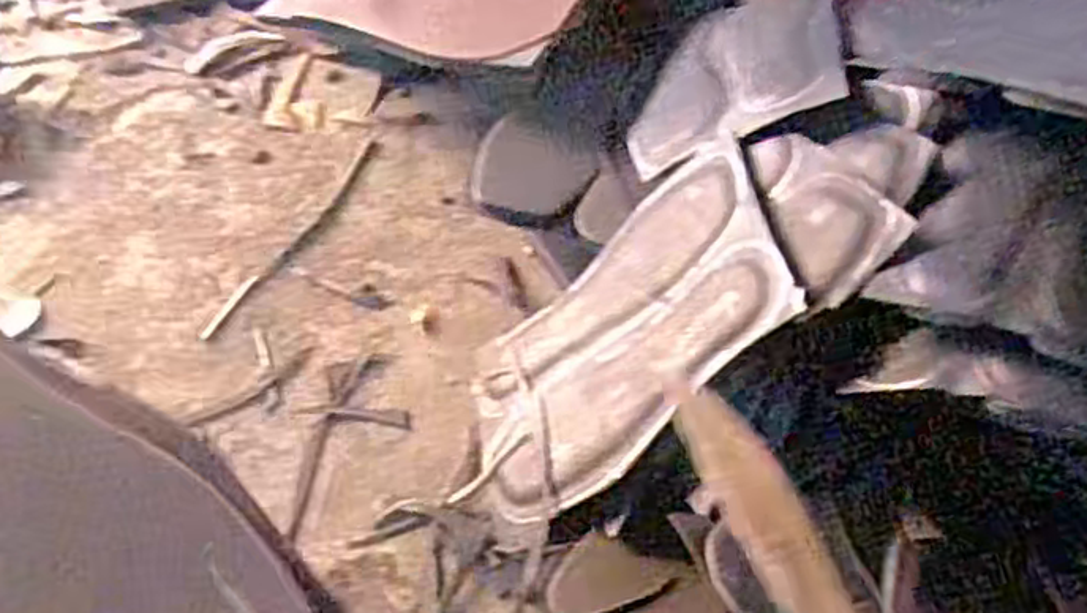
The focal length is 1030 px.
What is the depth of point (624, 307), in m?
0.67
